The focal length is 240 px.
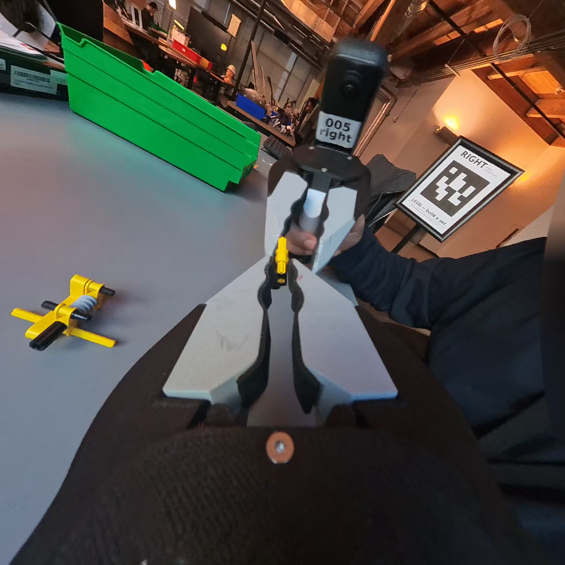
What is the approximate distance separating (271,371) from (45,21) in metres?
3.454

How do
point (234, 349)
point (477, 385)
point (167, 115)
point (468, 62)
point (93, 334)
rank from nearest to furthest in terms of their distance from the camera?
point (234, 349), point (93, 334), point (477, 385), point (167, 115), point (468, 62)

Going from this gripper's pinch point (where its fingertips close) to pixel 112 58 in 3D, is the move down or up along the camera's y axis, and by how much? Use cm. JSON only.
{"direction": "up", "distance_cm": 30.1}

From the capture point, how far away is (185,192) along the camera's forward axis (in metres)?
0.369

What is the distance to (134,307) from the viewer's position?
18.3 cm

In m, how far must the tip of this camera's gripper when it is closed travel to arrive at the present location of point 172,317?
0.107

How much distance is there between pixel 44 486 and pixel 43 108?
48.5cm

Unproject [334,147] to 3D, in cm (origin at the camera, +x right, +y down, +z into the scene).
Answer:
(5.3, -13.9, 24.4)

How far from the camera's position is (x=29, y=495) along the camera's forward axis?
0.097m

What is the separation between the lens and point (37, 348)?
0.126 m

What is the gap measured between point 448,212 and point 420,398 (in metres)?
1.041

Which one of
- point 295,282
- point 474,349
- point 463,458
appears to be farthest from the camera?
point 474,349

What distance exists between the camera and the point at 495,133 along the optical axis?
4.139m

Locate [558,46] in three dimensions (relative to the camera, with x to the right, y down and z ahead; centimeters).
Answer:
(288.4, -246.3, 247.6)

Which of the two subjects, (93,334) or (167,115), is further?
(167,115)

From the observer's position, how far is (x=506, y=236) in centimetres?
414.8

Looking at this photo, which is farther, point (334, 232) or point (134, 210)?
point (134, 210)

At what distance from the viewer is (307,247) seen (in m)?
0.262

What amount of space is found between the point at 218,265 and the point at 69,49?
0.385m

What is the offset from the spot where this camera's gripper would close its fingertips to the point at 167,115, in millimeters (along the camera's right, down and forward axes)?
(-179, -246, 218)

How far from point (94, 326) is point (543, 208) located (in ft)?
18.915

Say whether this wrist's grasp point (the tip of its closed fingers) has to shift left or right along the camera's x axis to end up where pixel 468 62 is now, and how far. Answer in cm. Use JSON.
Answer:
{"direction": "right", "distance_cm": 276.4}

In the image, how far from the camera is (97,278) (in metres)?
0.185

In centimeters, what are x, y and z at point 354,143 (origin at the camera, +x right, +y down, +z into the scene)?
(7.2, -13.8, 23.5)

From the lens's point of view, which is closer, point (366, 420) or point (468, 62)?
point (366, 420)

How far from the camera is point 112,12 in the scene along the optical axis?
86.35 inches

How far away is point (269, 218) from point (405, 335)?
482 mm
